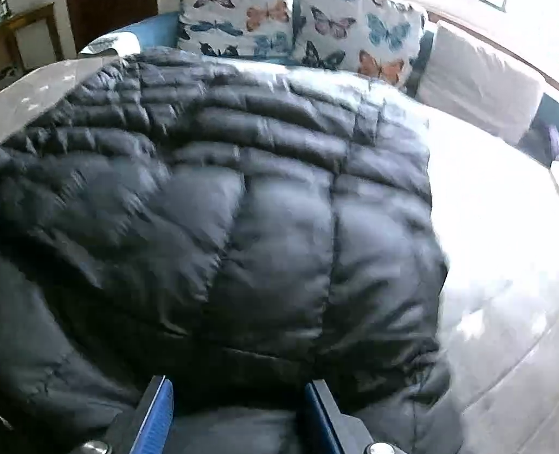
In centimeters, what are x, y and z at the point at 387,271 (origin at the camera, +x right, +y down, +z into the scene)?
(4.9, 1.8, 14.5)

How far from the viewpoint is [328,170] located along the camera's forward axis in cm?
22.6

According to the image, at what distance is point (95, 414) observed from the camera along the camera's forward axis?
0.094m

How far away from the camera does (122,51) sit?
107.3 centimetres

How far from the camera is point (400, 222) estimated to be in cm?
18.2

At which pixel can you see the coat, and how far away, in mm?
[236, 195], 170 mm

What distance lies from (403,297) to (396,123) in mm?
197

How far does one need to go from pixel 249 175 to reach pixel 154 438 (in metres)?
0.148

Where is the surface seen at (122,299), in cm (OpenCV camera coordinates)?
(-6.3, 2.8, 12.2)

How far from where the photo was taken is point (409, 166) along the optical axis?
241 mm

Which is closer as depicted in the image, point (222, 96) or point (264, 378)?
point (264, 378)

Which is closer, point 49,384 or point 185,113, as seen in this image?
point 49,384

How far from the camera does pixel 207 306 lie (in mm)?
126

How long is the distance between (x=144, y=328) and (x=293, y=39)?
1.526 m

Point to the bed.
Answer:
(534,331)

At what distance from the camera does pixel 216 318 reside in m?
0.124

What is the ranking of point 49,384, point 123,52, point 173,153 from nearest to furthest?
point 49,384, point 173,153, point 123,52

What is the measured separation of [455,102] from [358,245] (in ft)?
4.606

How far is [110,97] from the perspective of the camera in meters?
0.285
